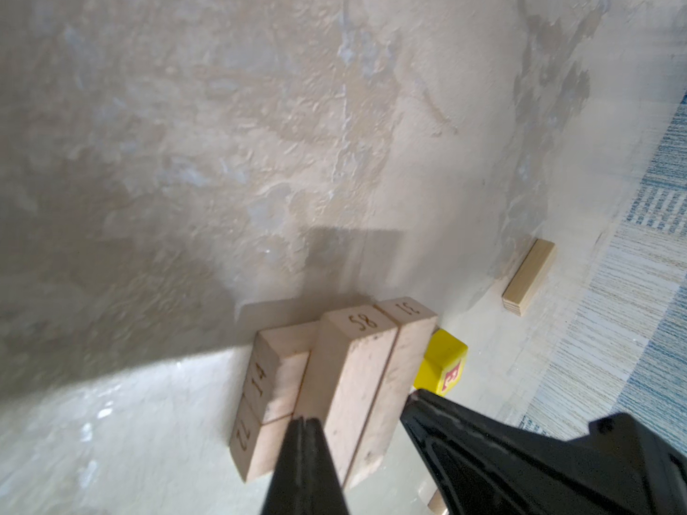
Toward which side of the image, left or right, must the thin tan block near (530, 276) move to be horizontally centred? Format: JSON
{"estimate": "left"}
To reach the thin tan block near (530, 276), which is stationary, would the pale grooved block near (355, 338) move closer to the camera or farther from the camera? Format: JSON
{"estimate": "farther"}
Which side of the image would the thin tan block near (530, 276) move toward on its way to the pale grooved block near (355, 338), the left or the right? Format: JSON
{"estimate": "left"}
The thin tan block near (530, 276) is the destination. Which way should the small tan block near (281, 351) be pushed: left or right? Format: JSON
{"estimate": "right"}
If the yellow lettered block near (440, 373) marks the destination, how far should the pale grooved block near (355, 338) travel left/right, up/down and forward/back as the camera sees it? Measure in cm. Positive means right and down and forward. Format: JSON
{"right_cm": 6.3, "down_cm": 4.8, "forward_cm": 8.7}
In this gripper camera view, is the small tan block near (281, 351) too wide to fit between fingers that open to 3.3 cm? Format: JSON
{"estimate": false}
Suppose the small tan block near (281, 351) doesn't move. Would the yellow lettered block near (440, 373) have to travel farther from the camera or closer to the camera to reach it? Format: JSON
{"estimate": "closer"}
